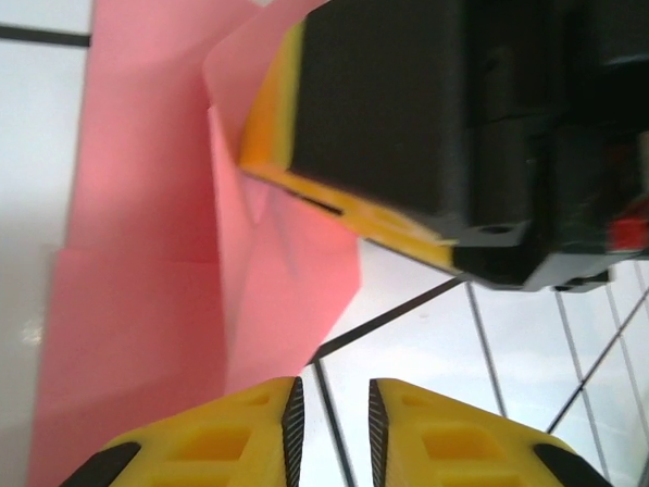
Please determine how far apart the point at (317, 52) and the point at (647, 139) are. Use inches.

2.5 inches

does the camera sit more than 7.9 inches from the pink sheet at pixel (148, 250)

no

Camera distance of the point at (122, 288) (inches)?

4.1 inches

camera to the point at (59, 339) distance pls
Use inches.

3.7 inches

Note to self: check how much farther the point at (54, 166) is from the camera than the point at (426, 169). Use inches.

1.0 inches

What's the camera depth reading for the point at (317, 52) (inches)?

3.7 inches

